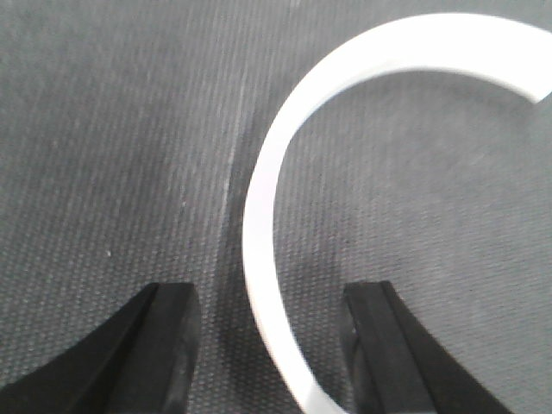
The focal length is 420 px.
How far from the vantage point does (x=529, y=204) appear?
0.17m

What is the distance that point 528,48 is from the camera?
0.16 meters

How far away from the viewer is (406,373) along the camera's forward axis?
76mm

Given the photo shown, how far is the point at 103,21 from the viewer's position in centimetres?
15.8

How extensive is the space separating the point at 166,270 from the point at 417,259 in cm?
8.8

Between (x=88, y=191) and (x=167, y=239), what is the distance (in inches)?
1.19

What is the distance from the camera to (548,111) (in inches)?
7.18

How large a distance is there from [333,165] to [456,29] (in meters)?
0.07

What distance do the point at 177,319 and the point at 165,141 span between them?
7.6 cm

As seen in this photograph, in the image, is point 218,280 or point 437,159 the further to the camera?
point 437,159

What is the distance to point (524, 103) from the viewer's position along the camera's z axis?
181mm

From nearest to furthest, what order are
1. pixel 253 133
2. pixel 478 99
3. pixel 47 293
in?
1. pixel 47 293
2. pixel 253 133
3. pixel 478 99

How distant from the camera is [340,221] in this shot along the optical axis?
15.3 cm

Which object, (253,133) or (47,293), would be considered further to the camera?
(253,133)

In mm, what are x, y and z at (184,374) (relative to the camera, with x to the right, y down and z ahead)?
(-17, 38, 87)

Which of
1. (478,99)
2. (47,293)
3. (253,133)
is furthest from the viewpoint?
(478,99)

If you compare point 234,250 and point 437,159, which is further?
point 437,159

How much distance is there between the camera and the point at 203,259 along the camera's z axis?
5.57 inches

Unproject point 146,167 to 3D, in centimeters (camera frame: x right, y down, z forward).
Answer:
(-4.1, -0.7, 14.6)

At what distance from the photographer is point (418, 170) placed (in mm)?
164

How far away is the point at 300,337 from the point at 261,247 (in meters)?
0.04

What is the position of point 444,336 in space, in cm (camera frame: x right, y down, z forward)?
(6.2, 5.2, 14.8)

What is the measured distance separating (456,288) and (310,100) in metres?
0.09
